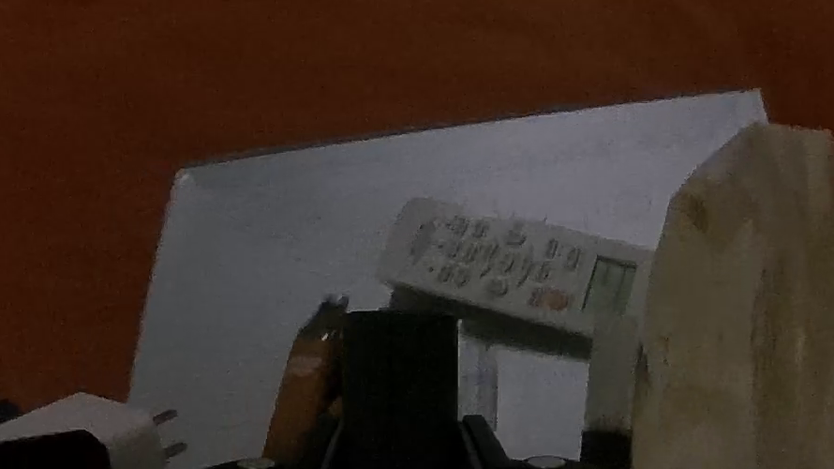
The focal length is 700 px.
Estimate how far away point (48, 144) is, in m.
0.483
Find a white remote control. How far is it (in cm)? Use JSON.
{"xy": [540, 273], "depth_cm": 28.8}
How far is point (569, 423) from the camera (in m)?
0.280
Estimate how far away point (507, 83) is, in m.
0.376
